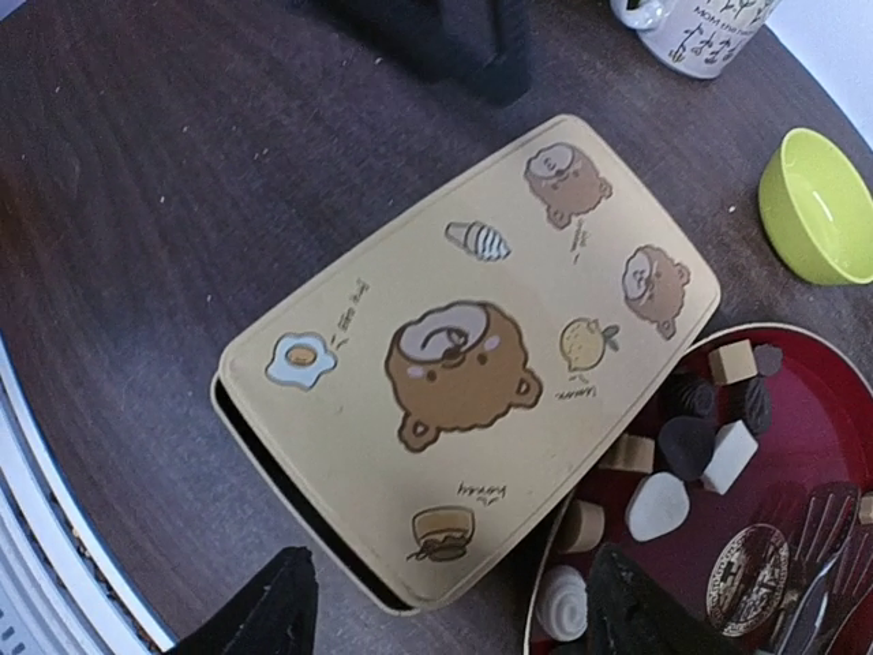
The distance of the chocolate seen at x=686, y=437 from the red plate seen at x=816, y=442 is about 0.13 metres.
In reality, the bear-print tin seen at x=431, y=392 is 0.11 metres wide.
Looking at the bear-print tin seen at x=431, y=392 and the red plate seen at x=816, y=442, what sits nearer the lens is the bear-print tin.
